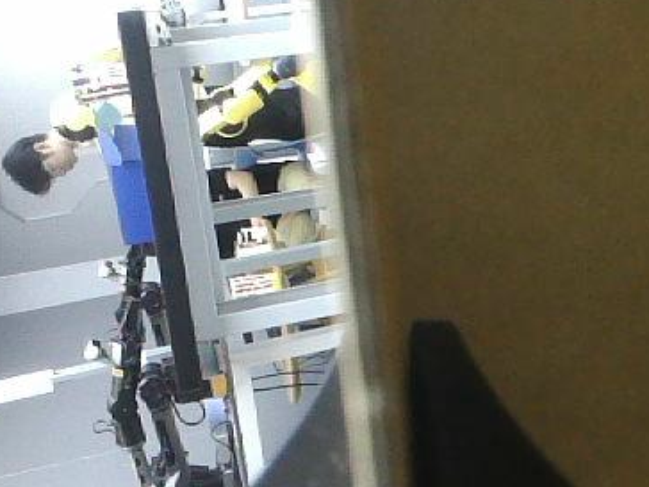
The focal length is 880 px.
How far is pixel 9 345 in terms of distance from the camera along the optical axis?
197.13 inches

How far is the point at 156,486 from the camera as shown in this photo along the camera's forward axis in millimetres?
2122

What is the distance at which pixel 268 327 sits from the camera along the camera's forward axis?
6.646ft

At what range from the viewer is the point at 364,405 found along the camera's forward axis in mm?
95

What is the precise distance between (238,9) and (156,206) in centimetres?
198.5

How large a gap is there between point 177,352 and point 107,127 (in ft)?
2.217

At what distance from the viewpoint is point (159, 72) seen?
5.815 feet

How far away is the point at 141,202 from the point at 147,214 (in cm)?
3.1

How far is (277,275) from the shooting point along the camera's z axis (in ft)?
8.975

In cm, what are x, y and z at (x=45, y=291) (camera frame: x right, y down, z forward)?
(-160.8, 26.7, 534.5)

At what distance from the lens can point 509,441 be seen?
8.7cm

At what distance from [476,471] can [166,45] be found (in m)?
1.782

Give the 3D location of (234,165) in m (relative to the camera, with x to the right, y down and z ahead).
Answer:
(-0.373, -0.328, 3.689)

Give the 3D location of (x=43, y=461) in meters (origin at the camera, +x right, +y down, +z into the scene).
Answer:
(-1.129, 0.872, 3.817)

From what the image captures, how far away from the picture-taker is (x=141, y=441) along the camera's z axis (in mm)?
2038

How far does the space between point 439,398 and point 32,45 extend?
5497 millimetres

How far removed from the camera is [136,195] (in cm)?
208.2
